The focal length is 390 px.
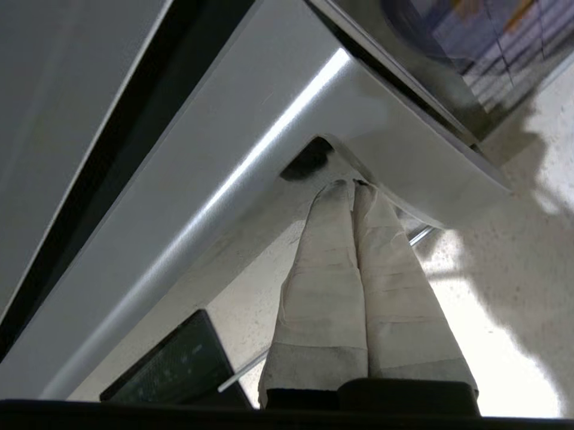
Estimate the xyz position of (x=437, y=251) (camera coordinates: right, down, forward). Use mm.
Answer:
(129, 31, 322)

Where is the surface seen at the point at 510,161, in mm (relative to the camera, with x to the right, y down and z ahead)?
(172, -42, 287)

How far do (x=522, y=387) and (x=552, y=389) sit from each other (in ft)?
0.065

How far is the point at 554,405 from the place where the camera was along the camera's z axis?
10.84 inches

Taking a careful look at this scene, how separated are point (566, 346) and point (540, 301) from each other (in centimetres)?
3.6

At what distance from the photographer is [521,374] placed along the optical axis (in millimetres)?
287

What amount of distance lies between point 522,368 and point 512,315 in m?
0.042

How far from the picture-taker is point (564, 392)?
0.271m

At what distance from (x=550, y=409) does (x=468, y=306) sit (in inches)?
3.68

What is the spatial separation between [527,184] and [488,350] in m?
0.137

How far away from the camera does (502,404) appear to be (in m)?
0.297

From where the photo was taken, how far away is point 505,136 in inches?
11.31

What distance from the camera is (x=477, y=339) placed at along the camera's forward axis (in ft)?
1.005

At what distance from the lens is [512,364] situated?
11.49 inches

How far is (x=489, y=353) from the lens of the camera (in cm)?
30.1

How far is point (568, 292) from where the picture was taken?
0.267 meters

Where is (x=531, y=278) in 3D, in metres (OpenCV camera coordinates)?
(0.187, 0.048, 0.281)
